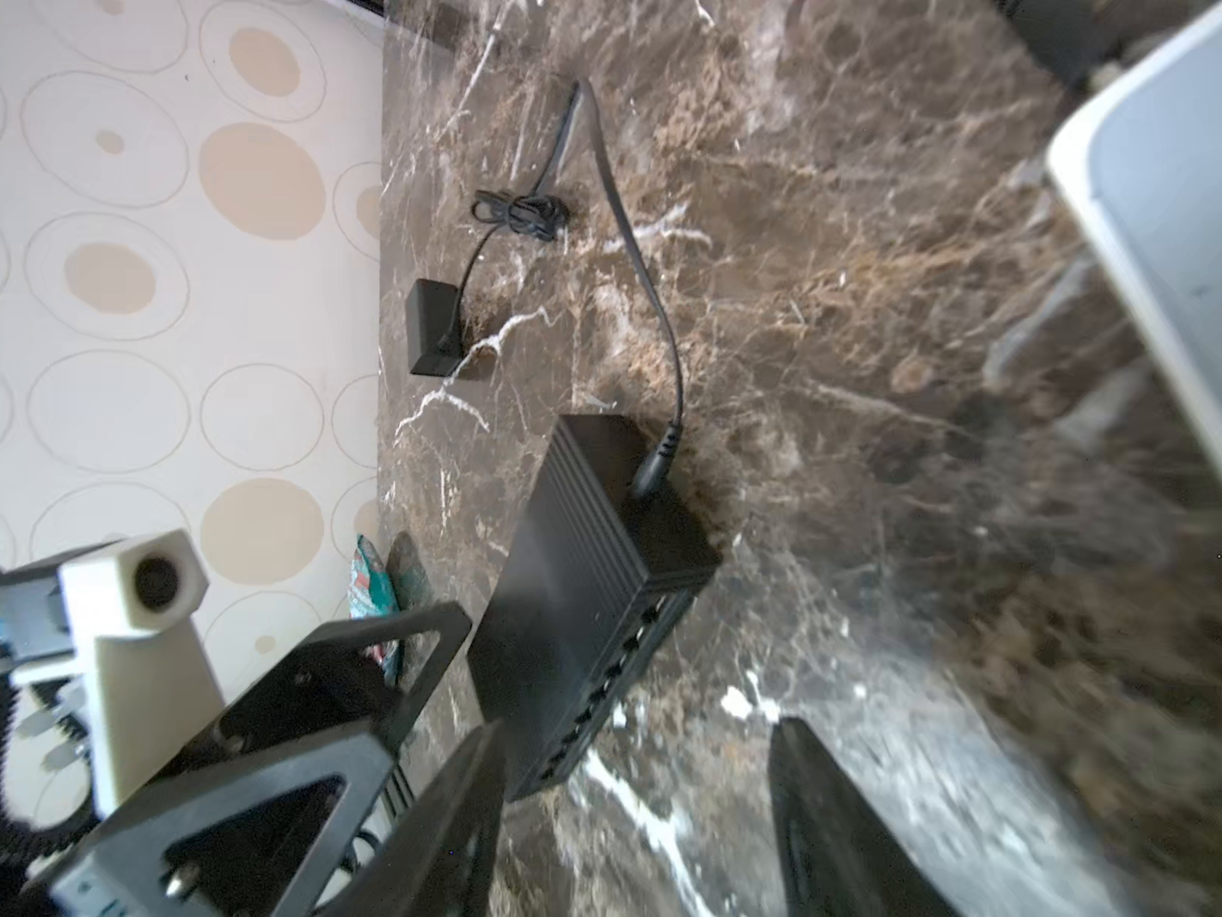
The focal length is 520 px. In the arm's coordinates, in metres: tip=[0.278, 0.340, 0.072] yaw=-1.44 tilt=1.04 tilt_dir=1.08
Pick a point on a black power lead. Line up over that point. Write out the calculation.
Black power lead: at (651, 468)
Where the gripper would land: (817, 681)
Error right in the picture ≈ -0.045 m
Error up in the picture ≈ 0.049 m
Picture right, in the arm's axes = (cos(yaw), sin(yaw)) = (cos(-1.44), sin(-1.44)) = (0.130, -0.991)
Picture up, in the arm's axes = (-sin(yaw), cos(yaw)) = (0.991, 0.130)
Move = error right · picture right + error up · picture up = -0.045 · (0.130, -0.991) + 0.049 · (0.991, 0.130) = (0.043, 0.051) m
Target = tip + move = (0.278, 0.340) + (0.043, 0.051) = (0.321, 0.391) m
Distance to move = √(0.043² + 0.051²) = 0.067 m
Lined up before moving (within 0.02 m)? 0.067 ≥ 0.02, so no
